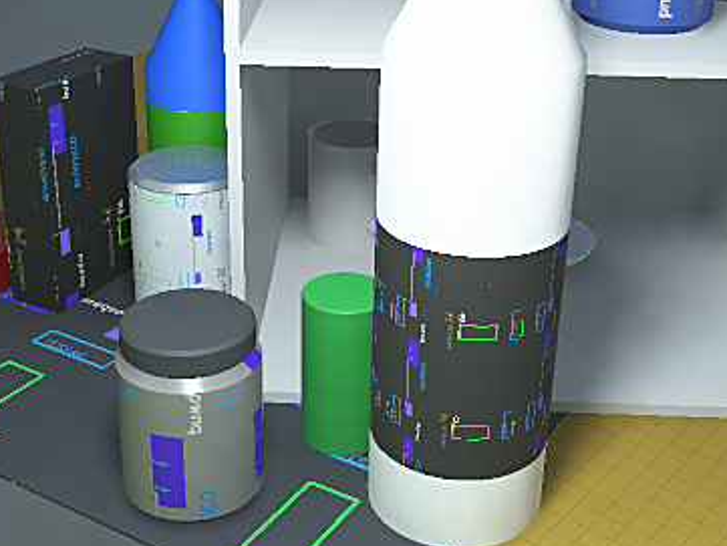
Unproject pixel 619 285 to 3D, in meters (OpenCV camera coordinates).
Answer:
(0.177, 0.008, 0.781)

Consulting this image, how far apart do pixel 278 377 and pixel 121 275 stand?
7.24 inches

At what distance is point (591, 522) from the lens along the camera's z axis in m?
0.569

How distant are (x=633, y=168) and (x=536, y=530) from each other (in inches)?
15.95

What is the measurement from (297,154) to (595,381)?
1.079 ft

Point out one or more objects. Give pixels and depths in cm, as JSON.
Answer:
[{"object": "mug", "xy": [343, 184], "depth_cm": 79.2}, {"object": "box", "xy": [67, 174], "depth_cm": 71.4}]

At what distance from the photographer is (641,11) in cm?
59.8

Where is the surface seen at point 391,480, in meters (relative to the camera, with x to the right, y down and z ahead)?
(0.013, 0.099, 0.547)

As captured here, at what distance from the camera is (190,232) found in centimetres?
66.7

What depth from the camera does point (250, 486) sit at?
56.3 cm

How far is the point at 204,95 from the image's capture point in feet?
2.331

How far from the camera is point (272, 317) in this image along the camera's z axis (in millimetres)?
729

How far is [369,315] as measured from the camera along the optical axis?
574 millimetres

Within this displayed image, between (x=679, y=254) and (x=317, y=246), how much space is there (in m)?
0.265

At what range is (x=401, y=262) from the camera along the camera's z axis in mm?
494
